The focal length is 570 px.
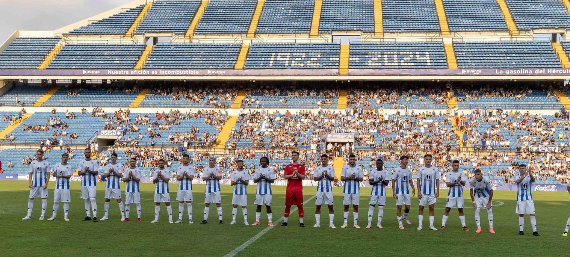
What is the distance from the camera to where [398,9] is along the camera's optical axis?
64.8 meters

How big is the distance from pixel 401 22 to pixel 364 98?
528 inches

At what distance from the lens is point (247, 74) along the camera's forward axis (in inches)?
2102

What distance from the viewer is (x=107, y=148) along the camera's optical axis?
46.9m

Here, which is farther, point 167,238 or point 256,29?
point 256,29

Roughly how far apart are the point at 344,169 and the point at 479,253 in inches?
194

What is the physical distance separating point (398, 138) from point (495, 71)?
12.7 metres

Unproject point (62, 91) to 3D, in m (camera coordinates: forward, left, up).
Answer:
(56.06, 21.72, 3.62)

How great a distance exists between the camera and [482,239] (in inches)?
554

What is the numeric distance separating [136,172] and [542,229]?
38.8ft

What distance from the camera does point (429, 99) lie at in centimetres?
5116

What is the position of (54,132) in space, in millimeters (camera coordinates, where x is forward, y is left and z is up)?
(48303, 19392, -361)

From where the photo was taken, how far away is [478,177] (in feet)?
50.5

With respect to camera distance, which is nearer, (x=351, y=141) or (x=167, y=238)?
(x=167, y=238)

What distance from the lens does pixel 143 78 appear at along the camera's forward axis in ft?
178

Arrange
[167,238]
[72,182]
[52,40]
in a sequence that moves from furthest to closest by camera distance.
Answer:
[52,40] > [72,182] > [167,238]

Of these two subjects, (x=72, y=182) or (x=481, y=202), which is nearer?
(x=481, y=202)

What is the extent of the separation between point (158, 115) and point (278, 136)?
1180 centimetres

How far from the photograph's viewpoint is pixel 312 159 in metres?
41.6

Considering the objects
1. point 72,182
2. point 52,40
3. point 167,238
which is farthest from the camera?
point 52,40

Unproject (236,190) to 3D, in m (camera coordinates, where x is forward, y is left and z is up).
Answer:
(16.46, 1.39, -1.77)

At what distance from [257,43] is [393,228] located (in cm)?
4557

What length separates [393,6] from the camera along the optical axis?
65613mm
